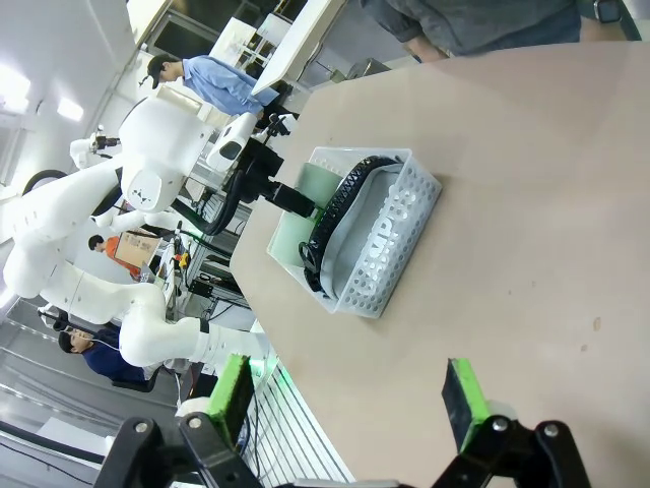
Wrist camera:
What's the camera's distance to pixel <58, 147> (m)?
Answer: 3.218
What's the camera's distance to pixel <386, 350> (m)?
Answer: 0.432
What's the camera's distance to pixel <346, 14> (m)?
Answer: 3.476
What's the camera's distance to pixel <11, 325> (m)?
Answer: 2.789
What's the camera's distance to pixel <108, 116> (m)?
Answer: 4.506
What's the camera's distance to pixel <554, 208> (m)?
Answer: 0.308
